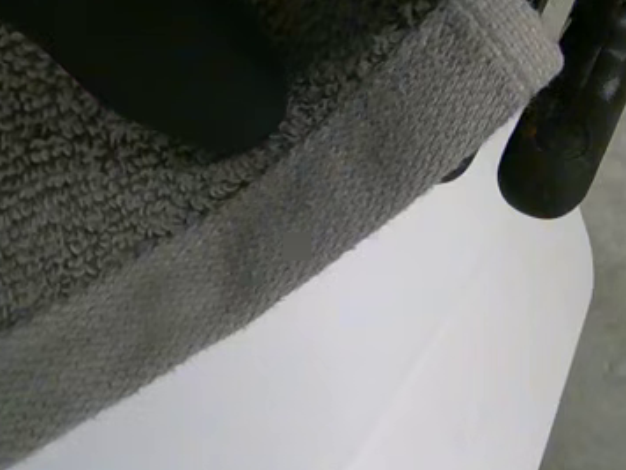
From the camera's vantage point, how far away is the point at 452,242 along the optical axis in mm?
350

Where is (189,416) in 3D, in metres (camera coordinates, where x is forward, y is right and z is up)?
(0.191, -0.033, -0.049)

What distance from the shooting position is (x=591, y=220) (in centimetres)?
58.1

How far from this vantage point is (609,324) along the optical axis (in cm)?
61.3

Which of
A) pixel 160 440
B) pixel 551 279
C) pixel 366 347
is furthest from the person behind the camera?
pixel 551 279

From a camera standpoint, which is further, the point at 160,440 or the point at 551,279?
the point at 551,279

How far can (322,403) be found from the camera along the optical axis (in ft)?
0.79

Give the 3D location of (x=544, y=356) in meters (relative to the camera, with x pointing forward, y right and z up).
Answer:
(0.440, 0.147, -0.077)

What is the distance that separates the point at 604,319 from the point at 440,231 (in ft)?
1.14

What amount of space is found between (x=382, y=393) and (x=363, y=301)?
37 millimetres

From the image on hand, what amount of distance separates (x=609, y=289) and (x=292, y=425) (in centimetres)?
45.8

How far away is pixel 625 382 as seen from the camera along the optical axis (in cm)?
62.9

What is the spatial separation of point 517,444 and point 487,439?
0.04 m

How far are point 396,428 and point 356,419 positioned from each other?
2.9 centimetres

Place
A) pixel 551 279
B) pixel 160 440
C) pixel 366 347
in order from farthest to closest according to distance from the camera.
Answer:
1. pixel 551 279
2. pixel 366 347
3. pixel 160 440

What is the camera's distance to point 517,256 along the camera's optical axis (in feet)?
1.40

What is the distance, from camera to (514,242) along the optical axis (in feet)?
1.40

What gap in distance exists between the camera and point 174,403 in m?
0.19

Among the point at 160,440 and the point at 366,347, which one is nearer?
the point at 160,440

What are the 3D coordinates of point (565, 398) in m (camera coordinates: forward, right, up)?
(0.667, 0.243, -0.157)

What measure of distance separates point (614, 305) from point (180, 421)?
20.19 inches

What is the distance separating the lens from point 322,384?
241 millimetres
